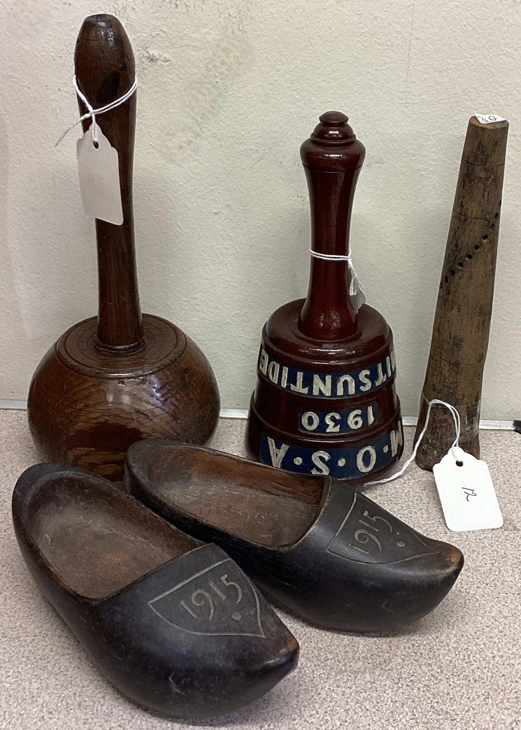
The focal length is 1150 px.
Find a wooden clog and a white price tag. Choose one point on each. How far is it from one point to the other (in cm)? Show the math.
Wooden clog: at (297, 535), depth ≈ 62.4 cm
White price tag: at (99, 178), depth ≈ 62.3 cm
Gap across the image ≈ 22.1 cm
Depth gap = 62.4 − 62.3 = 0.1 cm
Straight-line distance = √(gap across the image² + depth gap²) = √(22.1² + 0.1²) = 22.1 cm
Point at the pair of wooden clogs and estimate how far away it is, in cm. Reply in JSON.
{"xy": [213, 571], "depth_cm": 55.7}
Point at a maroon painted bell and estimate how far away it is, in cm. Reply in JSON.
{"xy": [328, 342], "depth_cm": 66.0}
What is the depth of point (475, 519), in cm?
66.9
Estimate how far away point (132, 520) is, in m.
0.617
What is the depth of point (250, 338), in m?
0.759
